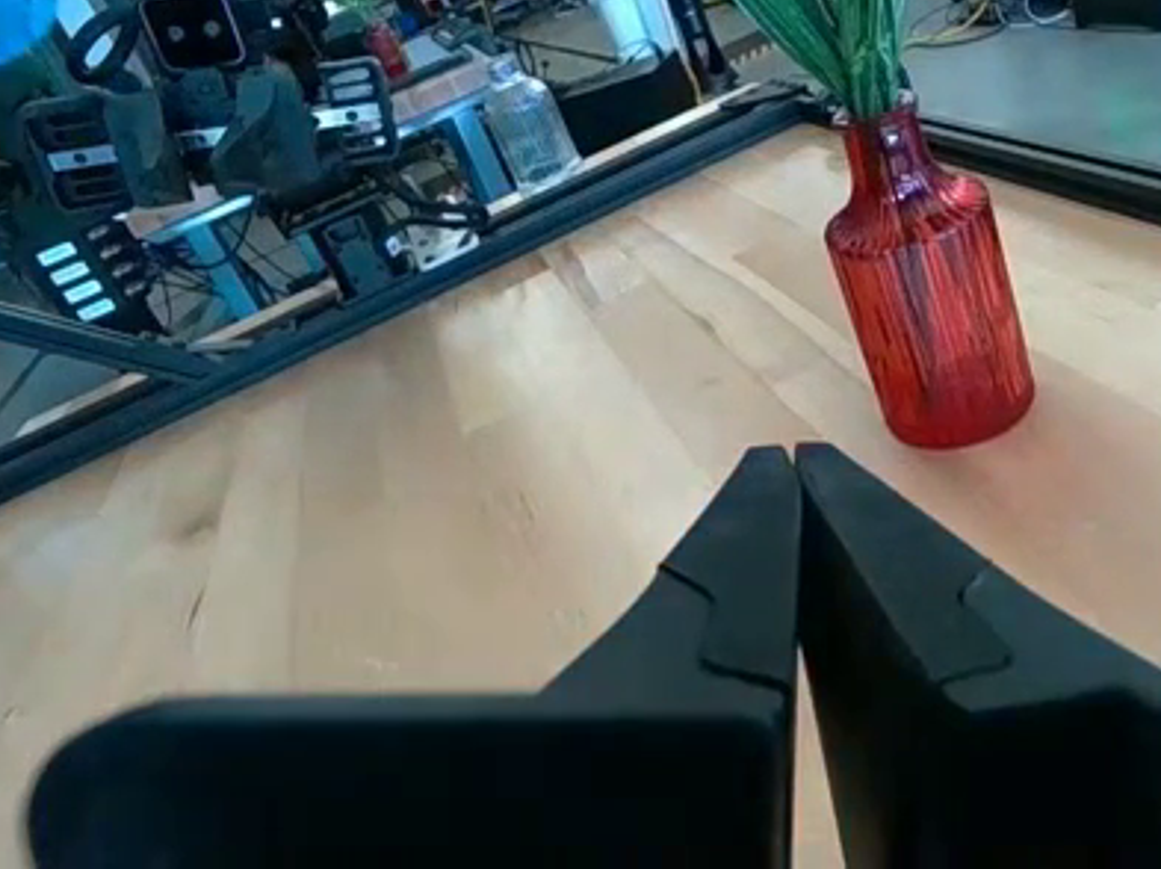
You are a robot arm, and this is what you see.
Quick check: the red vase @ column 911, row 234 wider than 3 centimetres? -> yes
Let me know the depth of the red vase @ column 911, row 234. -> 0.335 metres
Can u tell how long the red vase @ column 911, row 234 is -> 0.125 metres
